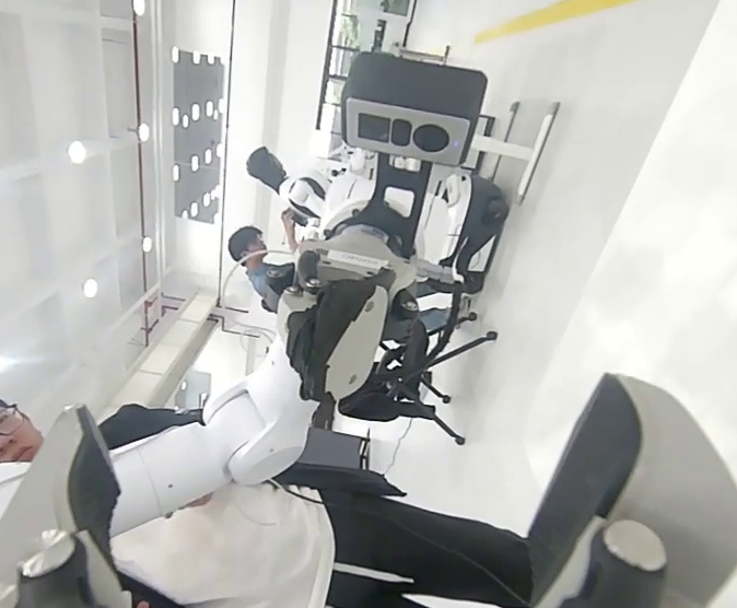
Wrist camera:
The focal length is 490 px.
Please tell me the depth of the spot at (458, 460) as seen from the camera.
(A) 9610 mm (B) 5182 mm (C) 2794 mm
(C) 2794 mm
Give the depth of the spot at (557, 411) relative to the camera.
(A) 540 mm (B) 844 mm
(A) 540 mm
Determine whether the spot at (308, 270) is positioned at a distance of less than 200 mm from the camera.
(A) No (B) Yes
(A) No
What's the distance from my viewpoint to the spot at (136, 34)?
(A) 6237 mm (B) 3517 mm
(A) 6237 mm
